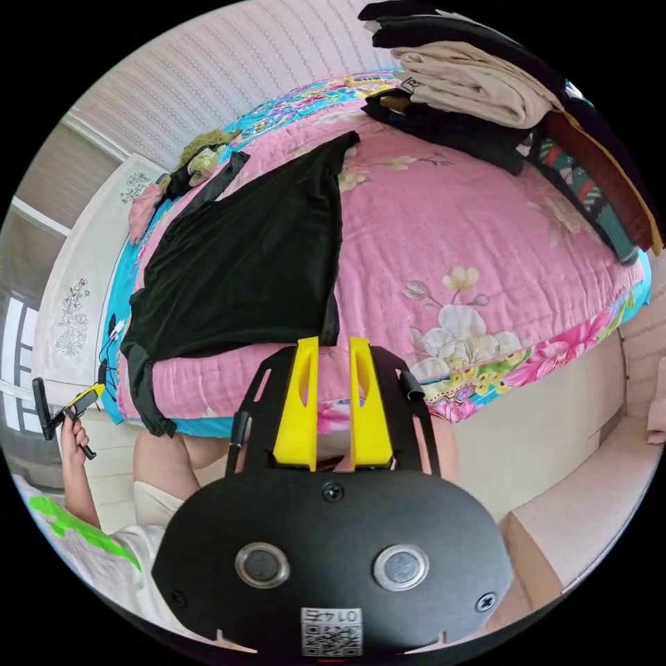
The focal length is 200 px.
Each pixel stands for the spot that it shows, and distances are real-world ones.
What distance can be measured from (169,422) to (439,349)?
58.0 cm

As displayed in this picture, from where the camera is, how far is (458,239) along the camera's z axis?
7.48 inches

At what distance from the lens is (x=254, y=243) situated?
292 millimetres

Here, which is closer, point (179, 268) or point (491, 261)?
point (491, 261)

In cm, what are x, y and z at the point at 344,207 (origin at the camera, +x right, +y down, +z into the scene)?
(2.2, -20.1, 25.7)

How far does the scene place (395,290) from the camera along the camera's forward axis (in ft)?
0.68

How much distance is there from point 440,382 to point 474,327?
0.08 metres

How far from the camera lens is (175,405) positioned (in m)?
0.32

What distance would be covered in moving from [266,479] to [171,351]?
0.41 metres

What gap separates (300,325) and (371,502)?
0.705 ft

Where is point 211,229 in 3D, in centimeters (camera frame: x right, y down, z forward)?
(-27.7, -25.6, 36.0)

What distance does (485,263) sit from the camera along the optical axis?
0.575 ft

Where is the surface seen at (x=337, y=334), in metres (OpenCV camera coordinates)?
(0.008, -0.006, 0.222)

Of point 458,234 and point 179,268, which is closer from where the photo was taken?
point 458,234

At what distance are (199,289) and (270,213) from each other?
19.5cm

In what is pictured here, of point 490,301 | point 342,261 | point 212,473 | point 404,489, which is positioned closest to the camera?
point 404,489

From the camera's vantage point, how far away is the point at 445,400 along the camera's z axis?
0.742 feet

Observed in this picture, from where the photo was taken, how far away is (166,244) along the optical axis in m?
0.45

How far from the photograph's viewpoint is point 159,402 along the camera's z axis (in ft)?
1.11

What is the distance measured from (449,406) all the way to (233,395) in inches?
12.30

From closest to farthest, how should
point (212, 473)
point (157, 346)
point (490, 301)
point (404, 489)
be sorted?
point (404, 489) < point (490, 301) < point (157, 346) < point (212, 473)

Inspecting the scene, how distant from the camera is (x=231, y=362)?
27.0 centimetres

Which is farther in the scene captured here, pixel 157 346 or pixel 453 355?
pixel 157 346
